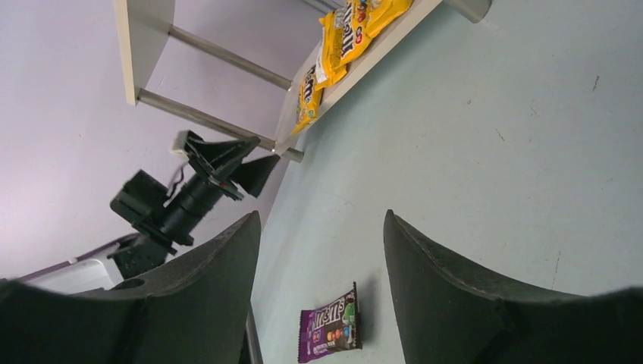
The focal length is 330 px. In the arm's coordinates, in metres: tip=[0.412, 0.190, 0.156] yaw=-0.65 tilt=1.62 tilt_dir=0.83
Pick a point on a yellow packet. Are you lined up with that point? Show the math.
Yellow packet: at (308, 100)
Spot straight below the gripper: (525, 291)
Error right in the picture ≈ -0.137 m
Error up in the picture ≈ 0.342 m
Picture right, in the arm's axes = (cos(yaw), sin(yaw)) = (cos(-0.65), sin(-0.65)) = (0.796, -0.605)
Picture up, in the arm's axes = (-sin(yaw), cos(yaw)) = (0.605, 0.796)
Move = error right × picture right + error up × picture up = -0.137 × (0.796, -0.605) + 0.342 × (0.605, 0.796) = (0.098, 0.355) m
Target = tip + move = (0.412, 0.190) + (0.098, 0.355) = (0.510, 0.545) m
Distance to move = √(0.098² + 0.355²) = 0.368 m
Lined up (within 0.02 m)? 0.368 ≥ 0.02, so no
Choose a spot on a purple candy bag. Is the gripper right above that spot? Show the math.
Purple candy bag: at (329, 324)
Spot straight below the gripper: (525, 291)
Error right in the picture ≈ -0.210 m
Error up in the picture ≈ 0.048 m, after correcting for the viewing angle (in raw pixels, the point is below the landing spot)
Picture right, in the arm's axes = (cos(yaw), sin(yaw)) = (cos(-0.65), sin(-0.65)) = (0.796, -0.605)
Picture up, in the arm's axes = (-sin(yaw), cos(yaw)) = (0.605, 0.796)
Move = error right × picture right + error up × picture up = -0.210 × (0.796, -0.605) + 0.048 × (0.605, 0.796) = (-0.138, 0.165) m
Target = tip + move = (0.412, 0.190) + (-0.138, 0.165) = (0.274, 0.355) m
Distance to move = √((-0.138)² + 0.165²) = 0.215 m
Lined up (within 0.02 m)? 0.215 ≥ 0.02, so no
